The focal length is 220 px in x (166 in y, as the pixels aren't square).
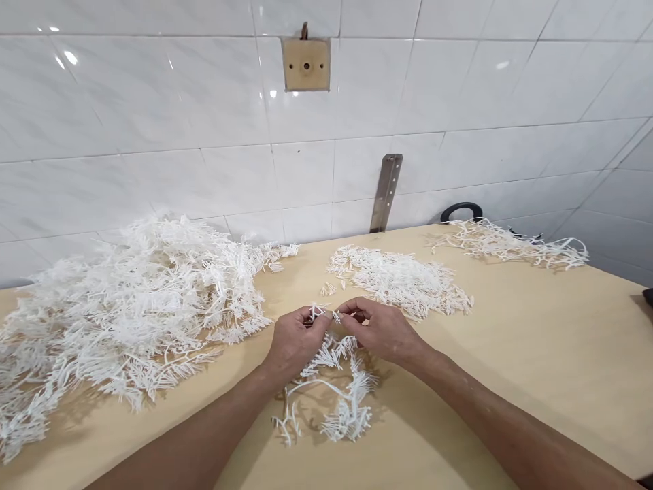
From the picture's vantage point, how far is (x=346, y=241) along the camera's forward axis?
67.4cm

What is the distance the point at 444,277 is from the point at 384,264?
0.423ft

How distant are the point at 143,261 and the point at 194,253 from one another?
0.298 ft

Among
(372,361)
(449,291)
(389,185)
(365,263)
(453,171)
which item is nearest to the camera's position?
(372,361)

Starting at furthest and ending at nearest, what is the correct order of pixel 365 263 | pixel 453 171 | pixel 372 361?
pixel 453 171, pixel 365 263, pixel 372 361

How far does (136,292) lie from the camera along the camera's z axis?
0.33 m

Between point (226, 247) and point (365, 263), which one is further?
point (365, 263)

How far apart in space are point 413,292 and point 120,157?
67.9 centimetres

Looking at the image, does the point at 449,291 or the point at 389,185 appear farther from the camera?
the point at 389,185

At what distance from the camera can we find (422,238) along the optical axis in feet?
2.30

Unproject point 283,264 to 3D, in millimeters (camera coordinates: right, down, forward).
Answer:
(-116, 68, 559)

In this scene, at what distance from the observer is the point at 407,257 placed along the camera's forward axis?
584 mm

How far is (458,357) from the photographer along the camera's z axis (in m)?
0.36

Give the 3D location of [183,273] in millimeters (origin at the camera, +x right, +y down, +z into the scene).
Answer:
(-277, 74, 382)

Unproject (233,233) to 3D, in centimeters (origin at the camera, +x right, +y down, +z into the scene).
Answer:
(-26.0, -4.1, 56.7)

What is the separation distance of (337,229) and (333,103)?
1.302 ft

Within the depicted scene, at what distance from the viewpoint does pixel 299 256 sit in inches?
23.31

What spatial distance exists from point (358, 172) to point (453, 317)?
0.47m

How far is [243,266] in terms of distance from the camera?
40.4 cm

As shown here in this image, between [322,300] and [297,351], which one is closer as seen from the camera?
[297,351]

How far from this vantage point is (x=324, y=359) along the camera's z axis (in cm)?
30.1

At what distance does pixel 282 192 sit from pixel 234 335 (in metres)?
0.43

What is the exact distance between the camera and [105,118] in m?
0.33
